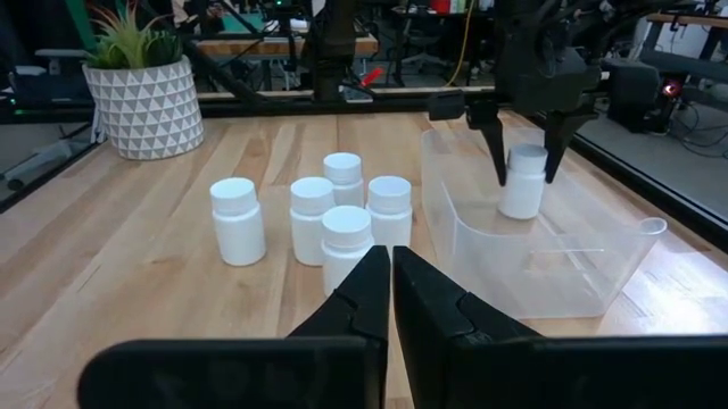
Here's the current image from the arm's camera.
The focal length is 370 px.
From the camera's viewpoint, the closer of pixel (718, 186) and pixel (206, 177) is pixel (206, 177).
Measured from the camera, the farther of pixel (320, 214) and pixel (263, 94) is pixel (263, 94).
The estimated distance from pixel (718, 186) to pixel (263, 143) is 2.932 m.
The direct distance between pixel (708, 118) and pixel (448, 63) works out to 2.554 m.
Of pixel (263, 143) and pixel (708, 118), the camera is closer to pixel (263, 143).
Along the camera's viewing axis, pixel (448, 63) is 4.498 m out.
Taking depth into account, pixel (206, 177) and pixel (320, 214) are 0.254 m apart.
